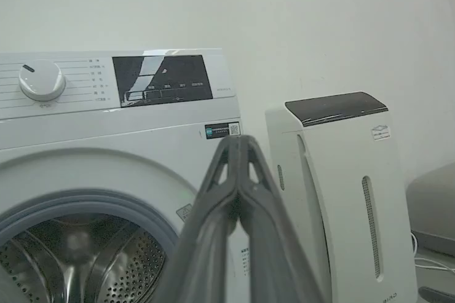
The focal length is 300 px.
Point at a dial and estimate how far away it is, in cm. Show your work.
Pixel: (42, 80)
Opposite edges: (42, 59), (42, 101)
Span in pixels = 101 − 59 = 42 px
Actual span ≈ 5.9 cm
Depth = focal length × actual span ÷ span in pixels = 300 × 5.9 ÷ 42 = 42.1 cm
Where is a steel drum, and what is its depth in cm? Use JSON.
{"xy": [87, 282], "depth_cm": 74.7}
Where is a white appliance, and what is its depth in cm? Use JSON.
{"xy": [344, 208], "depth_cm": 83.9}
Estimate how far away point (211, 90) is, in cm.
52.7
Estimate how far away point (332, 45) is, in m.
1.238
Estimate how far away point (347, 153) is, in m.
0.861
